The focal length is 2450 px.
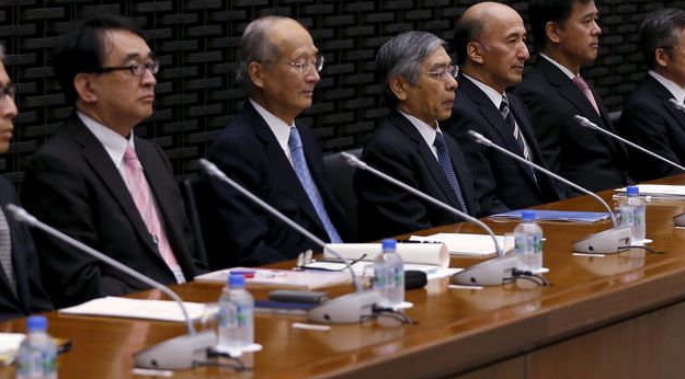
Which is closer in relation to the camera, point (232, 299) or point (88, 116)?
point (232, 299)

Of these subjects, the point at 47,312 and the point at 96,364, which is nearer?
the point at 96,364

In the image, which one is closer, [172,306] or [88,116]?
[172,306]

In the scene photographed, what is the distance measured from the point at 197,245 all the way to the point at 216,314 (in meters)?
2.44

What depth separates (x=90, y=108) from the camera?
7120mm

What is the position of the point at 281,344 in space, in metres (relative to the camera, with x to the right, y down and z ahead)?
(-0.12, 0.31, 4.96)

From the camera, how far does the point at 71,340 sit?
508cm

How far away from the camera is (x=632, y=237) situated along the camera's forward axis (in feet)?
22.9

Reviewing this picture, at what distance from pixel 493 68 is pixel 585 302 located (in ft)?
13.2

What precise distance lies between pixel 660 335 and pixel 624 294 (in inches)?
18.6

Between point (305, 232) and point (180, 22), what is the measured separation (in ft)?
14.7

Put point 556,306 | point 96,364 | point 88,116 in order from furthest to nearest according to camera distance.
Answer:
point 88,116 → point 556,306 → point 96,364

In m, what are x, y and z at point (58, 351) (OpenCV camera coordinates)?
(-0.56, 0.32, 4.86)

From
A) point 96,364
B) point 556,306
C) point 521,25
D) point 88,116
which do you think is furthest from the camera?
point 521,25

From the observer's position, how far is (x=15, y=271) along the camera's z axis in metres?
6.27

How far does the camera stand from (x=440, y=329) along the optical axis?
205 inches

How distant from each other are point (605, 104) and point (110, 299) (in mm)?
9141

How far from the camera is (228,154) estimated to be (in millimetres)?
7887

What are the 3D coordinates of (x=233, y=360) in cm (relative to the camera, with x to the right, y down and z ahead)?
(-21, 33, 466)

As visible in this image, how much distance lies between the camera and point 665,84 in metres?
11.1

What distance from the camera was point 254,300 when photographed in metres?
5.70

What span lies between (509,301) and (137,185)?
1.77 metres

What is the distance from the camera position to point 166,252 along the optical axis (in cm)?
717
